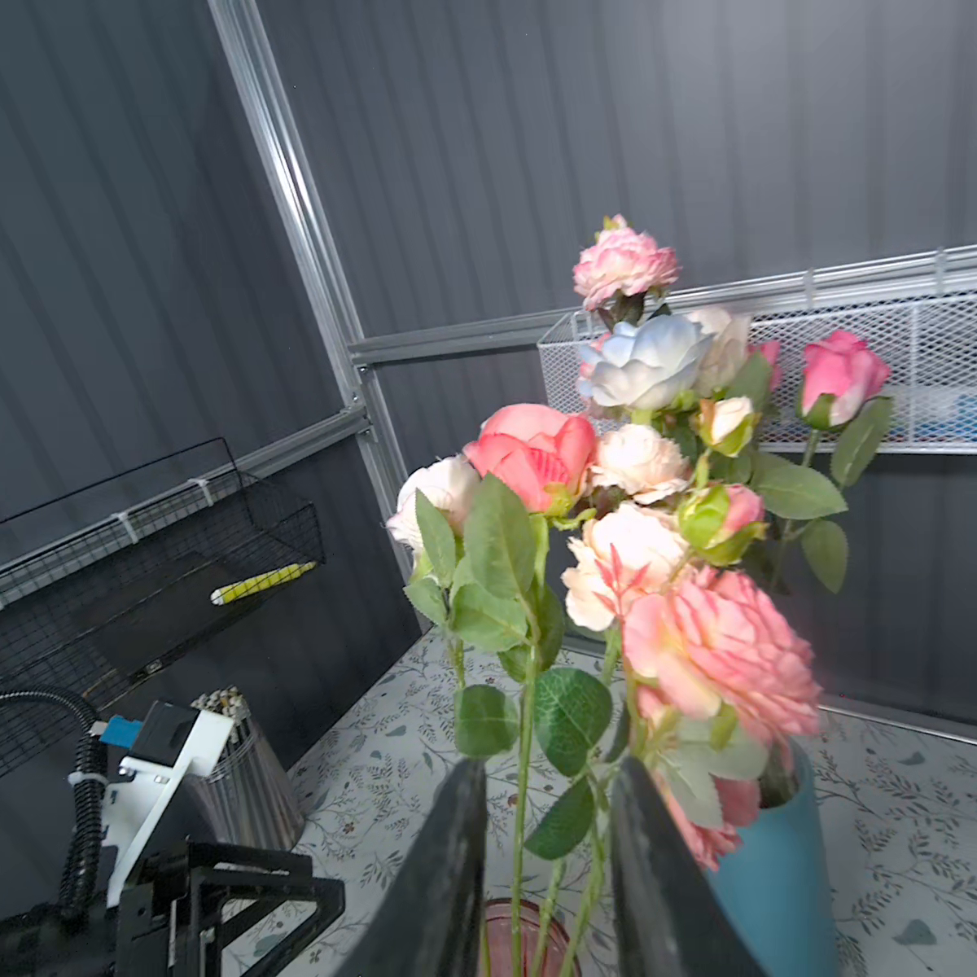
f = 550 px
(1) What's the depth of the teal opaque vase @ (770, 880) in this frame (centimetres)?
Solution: 34.4 centimetres
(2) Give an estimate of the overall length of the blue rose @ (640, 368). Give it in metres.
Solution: 0.071 metres
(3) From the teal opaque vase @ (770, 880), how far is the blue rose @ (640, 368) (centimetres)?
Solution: 30.9 centimetres
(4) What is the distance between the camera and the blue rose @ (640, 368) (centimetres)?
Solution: 31.8 centimetres
